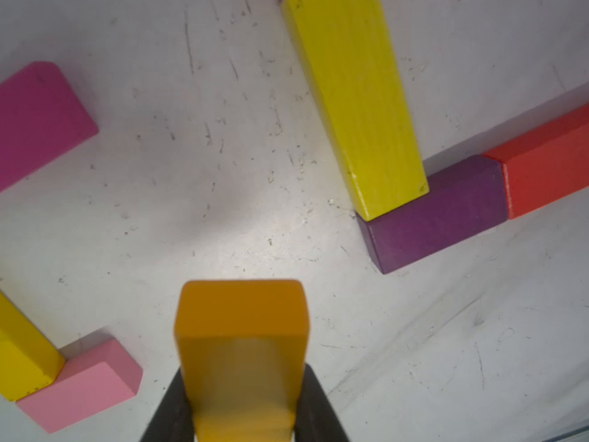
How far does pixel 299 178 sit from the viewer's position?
0.452ft

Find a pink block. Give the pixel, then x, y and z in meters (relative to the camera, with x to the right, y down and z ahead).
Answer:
(84,382), at (-0.109, 0.079, 0.144)

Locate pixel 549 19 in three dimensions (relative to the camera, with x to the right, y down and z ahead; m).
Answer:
(0.097, -0.073, 0.132)

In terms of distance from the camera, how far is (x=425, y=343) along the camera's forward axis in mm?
194

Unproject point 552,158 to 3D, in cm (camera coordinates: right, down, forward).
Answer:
(10.3, -2.4, 14.1)

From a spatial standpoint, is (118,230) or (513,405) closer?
(118,230)

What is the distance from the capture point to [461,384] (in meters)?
0.214

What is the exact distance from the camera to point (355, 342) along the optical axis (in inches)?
7.24

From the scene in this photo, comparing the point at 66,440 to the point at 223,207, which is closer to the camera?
the point at 223,207

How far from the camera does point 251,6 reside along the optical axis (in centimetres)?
10.7

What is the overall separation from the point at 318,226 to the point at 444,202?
0.053 m

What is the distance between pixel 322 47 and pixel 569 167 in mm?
115

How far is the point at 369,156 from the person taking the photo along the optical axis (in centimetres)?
12.5

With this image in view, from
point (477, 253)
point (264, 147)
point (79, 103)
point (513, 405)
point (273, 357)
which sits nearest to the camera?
point (273, 357)

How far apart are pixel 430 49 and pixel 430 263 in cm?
9.5

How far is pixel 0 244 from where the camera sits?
0.121m

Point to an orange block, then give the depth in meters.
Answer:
(241,354), 0.069 meters

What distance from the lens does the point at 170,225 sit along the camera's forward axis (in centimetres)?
13.4

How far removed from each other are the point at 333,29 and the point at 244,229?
84 millimetres
